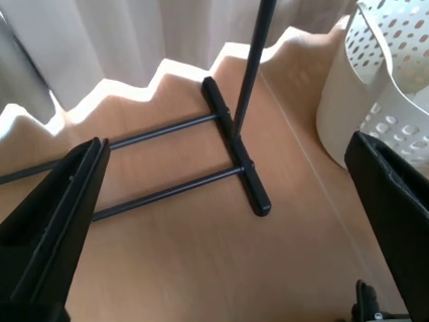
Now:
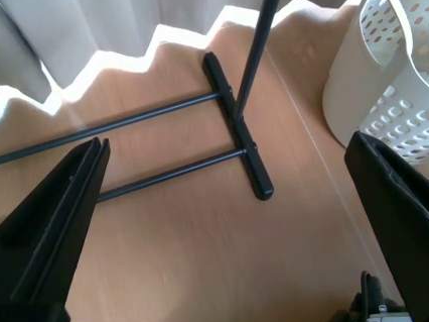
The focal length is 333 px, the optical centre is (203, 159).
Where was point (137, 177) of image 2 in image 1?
[139, 194]
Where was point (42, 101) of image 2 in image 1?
[46, 121]
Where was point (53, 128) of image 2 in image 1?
[57, 148]
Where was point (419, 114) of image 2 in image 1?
[404, 129]
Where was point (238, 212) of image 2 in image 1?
[236, 228]
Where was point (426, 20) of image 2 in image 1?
[409, 45]
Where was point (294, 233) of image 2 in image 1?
[292, 248]
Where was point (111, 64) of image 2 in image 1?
[115, 91]
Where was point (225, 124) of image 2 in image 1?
[223, 144]
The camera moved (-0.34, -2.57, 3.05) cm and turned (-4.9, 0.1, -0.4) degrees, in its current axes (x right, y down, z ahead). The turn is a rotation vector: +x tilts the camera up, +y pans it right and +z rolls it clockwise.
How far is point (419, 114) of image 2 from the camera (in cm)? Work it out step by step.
Match in image 1: (404, 129)
Lens distortion: small
Without the rotation = (404, 129) rotated by (4.9, -0.1, 0.4) degrees = (406, 101)
Disparity in x = 406 − 419 = -13 px
Pixels from centre = 406 − 203 = 203 px
Depth = (focal length × move right − pixels from centre × move ahead) ÷ disparity = (333 × (-0.34) − 203 × 3.05) ÷ (-13) = (-113.22 − 619.15) ÷ (-13) = -732.37 ÷ (-13) = 56.3 cm
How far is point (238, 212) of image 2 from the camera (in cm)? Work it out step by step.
Match in image 1: (236, 228)
Lens distortion: small
Without the rotation = (236, 228) rotated by (4.9, -0.1, 0.4) degrees = (235, 199)
Disparity in y = 199 − 212 = -13 px
Pixels from centre = 199 − 159 = 40 px
Depth = (focal length × move down − pixels from centre × move ahead) ÷ disparity = (333 × (-2.57) − 40 × 3.05) ÷ (-13) = (-855.81 − 122) ÷ (-13) = -977.81 ÷ (-13) = 75.2 cm
